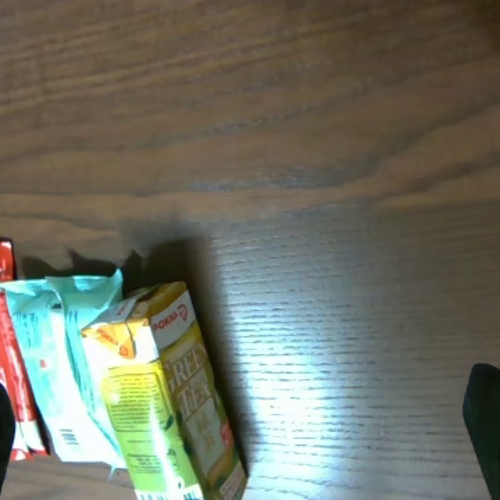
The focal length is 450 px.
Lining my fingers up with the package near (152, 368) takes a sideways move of 35 millimeters left.
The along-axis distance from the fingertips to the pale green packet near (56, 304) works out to 144 millimeters.
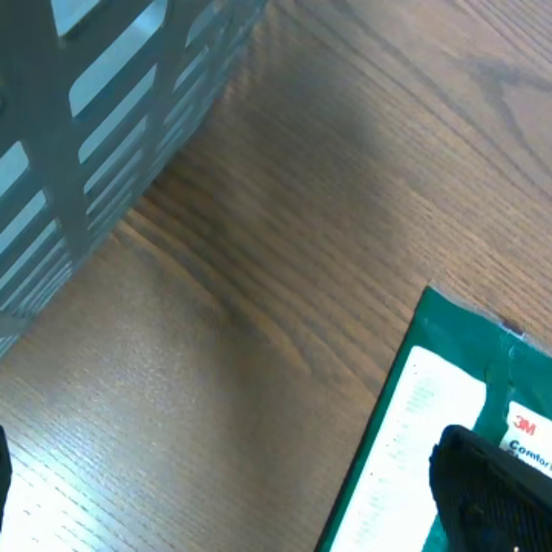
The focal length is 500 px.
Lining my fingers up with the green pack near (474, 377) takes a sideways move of 159 millimeters right.
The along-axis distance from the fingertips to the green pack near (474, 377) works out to 176 millimeters.
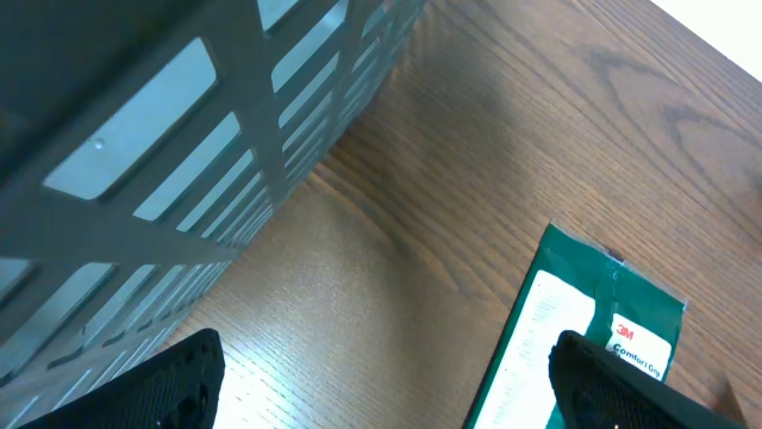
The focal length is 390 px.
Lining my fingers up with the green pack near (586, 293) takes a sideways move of 161 millimeters right.
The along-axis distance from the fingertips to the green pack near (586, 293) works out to 176 millimeters.
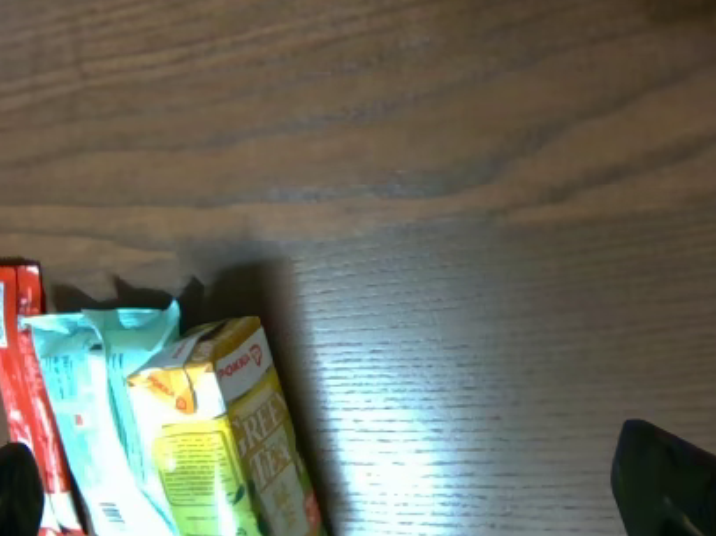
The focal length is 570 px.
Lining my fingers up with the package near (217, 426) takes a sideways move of 35 millimeters left.
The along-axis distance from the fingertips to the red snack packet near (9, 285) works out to 180 millimeters.
